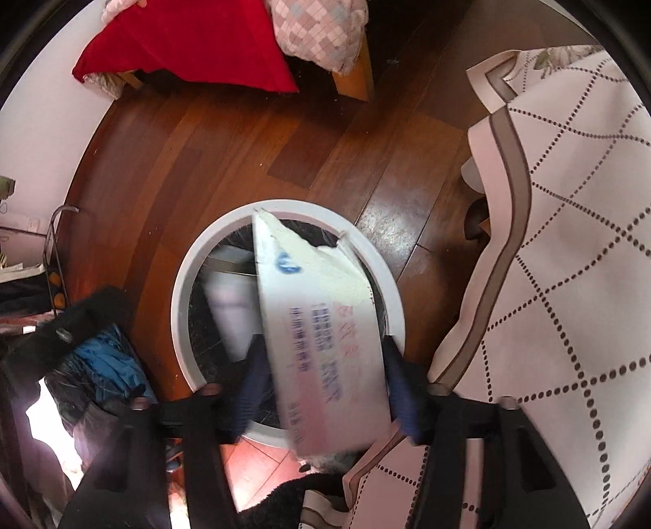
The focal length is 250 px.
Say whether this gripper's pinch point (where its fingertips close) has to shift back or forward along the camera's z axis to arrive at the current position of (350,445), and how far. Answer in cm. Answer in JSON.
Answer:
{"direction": "back", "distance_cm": 4.6}

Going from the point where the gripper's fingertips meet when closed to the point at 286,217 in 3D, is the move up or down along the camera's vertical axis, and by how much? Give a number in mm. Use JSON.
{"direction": "up", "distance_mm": 92}

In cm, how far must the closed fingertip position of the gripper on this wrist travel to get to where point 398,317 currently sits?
8.3

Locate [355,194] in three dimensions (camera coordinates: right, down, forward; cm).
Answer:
(6.4, -16.3, 48.0)

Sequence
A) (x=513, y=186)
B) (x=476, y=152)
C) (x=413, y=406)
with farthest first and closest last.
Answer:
(x=476, y=152) → (x=513, y=186) → (x=413, y=406)

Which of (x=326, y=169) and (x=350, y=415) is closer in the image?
(x=350, y=415)

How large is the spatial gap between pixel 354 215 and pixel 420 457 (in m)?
0.43

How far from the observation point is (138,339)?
0.61 metres

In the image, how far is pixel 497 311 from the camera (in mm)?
139

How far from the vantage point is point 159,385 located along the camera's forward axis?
584 mm

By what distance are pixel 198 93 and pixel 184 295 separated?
0.83 meters

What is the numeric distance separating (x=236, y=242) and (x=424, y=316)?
34.8 cm

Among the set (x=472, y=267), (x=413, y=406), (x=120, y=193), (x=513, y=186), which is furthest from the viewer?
(x=120, y=193)

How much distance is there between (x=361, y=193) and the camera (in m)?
0.48

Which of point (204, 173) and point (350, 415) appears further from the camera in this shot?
point (204, 173)

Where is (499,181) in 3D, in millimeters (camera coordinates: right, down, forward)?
(153, -83, 169)

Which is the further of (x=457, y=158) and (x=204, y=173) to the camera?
(x=204, y=173)

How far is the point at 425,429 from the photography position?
2.39 inches

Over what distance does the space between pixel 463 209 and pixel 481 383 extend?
405 millimetres

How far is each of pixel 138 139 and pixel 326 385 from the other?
45.46 inches

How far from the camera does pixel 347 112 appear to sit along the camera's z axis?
49.8cm

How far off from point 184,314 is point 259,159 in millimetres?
433

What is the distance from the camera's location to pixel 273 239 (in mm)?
135

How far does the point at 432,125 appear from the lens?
0.45 m

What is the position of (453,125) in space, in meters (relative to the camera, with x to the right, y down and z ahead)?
(0.294, -0.341, 0.437)

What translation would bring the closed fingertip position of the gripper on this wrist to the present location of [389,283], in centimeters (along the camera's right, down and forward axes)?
(5.0, -3.2, 6.4)

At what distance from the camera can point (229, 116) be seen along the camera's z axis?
583 mm
